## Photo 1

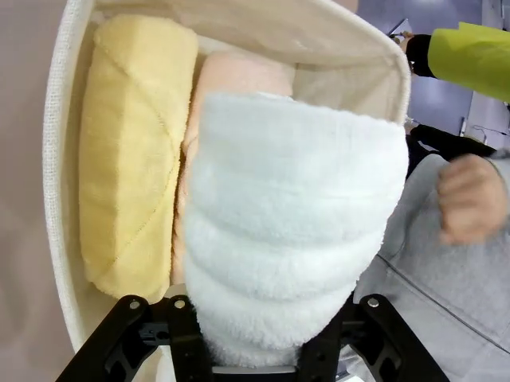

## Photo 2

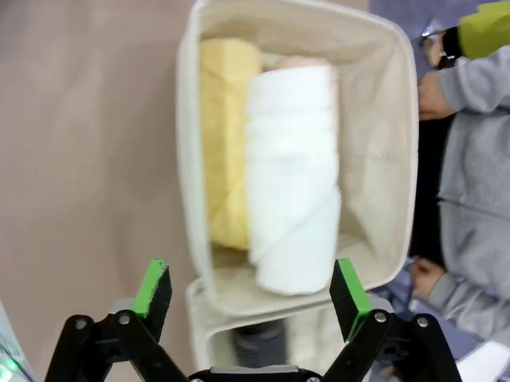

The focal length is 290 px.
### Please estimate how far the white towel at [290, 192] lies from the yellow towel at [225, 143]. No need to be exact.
8 cm

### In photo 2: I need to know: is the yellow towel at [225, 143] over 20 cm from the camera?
yep

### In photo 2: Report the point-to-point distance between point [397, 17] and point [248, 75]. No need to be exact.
139 cm

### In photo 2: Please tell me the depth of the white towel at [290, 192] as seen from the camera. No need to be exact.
25 cm

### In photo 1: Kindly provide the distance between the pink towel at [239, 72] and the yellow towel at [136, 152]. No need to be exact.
10 cm

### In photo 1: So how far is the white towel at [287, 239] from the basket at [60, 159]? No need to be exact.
10 cm

